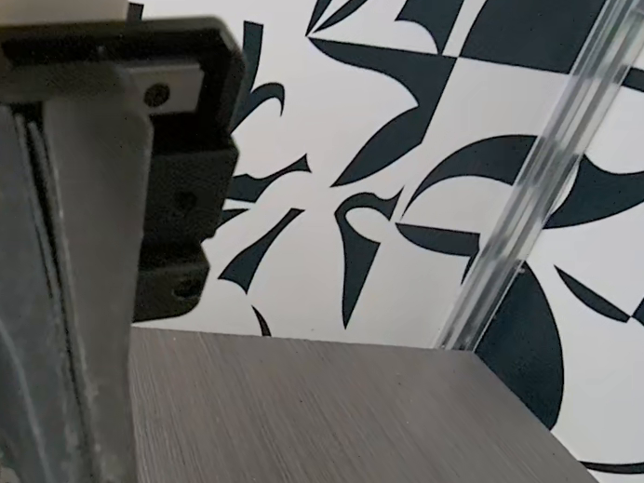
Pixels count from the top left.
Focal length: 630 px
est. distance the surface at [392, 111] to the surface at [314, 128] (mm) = 83
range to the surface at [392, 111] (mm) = 762
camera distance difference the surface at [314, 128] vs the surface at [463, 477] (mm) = 109
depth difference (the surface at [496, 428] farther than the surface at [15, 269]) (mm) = 626
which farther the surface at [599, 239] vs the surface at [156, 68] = surface at [599, 239]
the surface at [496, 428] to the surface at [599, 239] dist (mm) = 213
